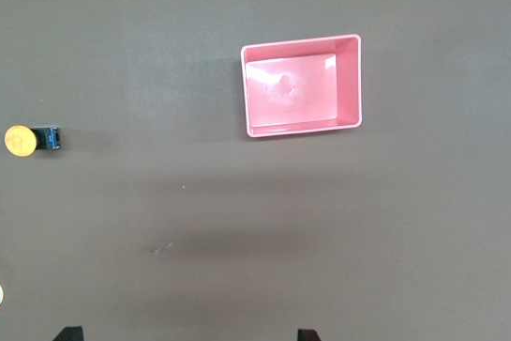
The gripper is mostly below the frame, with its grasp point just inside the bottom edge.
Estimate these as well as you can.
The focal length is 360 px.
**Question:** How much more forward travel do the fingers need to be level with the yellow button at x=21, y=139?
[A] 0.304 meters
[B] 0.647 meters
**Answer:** [A]

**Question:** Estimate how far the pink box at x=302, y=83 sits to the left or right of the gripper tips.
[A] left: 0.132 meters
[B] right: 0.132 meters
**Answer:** [B]

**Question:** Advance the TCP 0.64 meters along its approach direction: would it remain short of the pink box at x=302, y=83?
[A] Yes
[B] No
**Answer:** [B]

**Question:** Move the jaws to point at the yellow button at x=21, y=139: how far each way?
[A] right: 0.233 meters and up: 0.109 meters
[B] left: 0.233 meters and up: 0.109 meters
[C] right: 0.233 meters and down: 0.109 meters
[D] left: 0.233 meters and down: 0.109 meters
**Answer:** [B]

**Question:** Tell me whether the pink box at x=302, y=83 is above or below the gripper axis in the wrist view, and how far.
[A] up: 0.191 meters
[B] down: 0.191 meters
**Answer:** [A]

